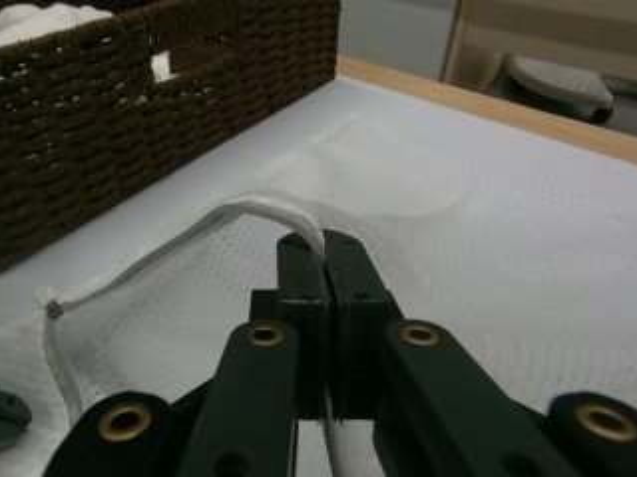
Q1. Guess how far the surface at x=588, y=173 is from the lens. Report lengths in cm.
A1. Looks like 34.8 cm.

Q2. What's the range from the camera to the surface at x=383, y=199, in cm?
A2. I'd say 31.5 cm.

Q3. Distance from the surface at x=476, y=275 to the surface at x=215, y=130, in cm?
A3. About 22.7 cm, straight-line.

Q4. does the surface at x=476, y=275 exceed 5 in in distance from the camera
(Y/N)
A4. Y

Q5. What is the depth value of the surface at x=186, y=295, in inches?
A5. It's 9.6 in away.

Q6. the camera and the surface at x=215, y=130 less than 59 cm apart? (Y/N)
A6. Y

